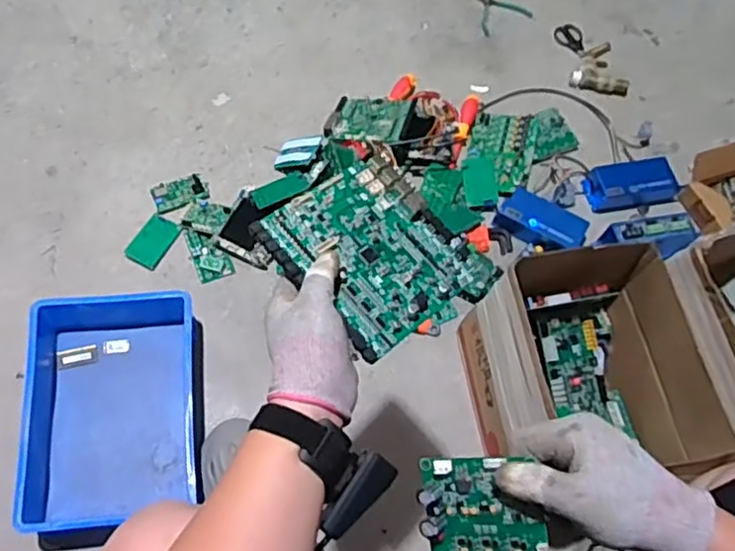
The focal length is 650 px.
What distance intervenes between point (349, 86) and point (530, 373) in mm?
786

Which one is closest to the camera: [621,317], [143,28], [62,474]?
[62,474]

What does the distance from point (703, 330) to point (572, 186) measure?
467 millimetres

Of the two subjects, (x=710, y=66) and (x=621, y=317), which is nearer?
(x=621, y=317)

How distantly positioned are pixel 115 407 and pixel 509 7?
1189mm

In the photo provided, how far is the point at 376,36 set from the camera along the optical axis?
1.46 m

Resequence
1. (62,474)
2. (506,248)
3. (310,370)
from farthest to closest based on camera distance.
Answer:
1. (506,248)
2. (62,474)
3. (310,370)

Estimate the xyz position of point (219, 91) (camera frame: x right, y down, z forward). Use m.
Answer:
(-0.307, -0.377, 1.324)

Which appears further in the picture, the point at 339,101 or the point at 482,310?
the point at 339,101

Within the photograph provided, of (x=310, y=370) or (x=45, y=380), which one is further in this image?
(x=45, y=380)

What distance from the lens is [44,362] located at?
972mm

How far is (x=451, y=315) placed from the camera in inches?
45.19

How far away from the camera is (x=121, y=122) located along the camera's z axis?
1.27m

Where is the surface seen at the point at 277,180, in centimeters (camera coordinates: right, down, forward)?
(-17.5, -18.1, 123.8)

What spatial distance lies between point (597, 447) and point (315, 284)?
0.22m

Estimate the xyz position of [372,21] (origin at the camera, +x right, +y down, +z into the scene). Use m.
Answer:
(0.007, -0.565, 1.477)

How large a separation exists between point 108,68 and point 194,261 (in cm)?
50.1

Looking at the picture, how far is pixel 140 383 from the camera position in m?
1.03

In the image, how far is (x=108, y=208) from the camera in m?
1.17

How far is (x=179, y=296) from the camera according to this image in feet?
3.30

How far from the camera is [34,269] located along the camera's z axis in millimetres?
1102

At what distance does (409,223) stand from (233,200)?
67.6 centimetres

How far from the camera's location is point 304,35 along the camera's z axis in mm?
1438
